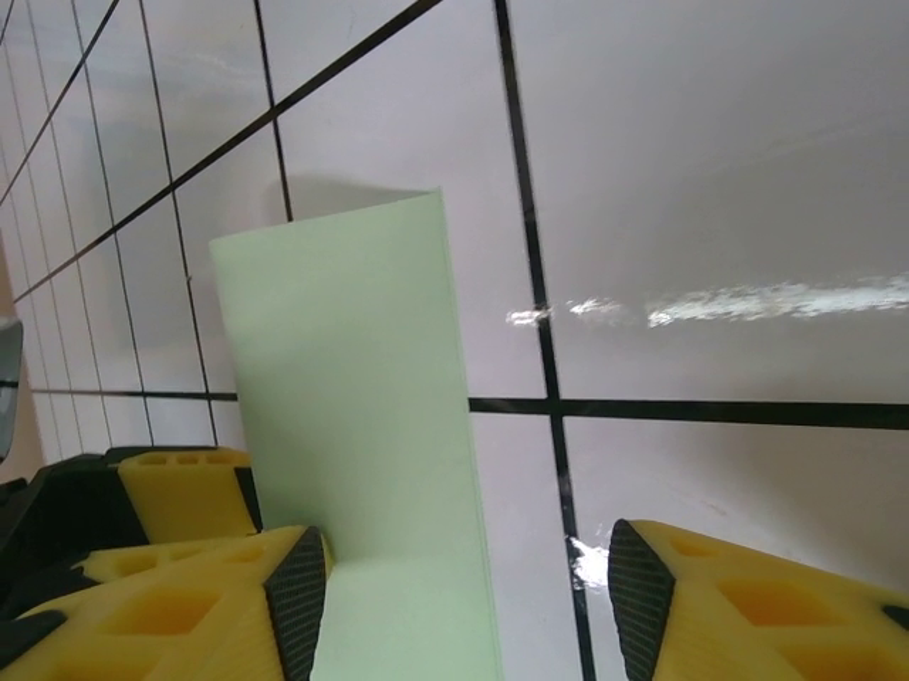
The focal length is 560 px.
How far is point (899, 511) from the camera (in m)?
0.085
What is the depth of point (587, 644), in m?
0.131
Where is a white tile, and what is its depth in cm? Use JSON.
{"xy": [149, 241], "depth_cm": 29.1}
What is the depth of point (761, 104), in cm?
9.0
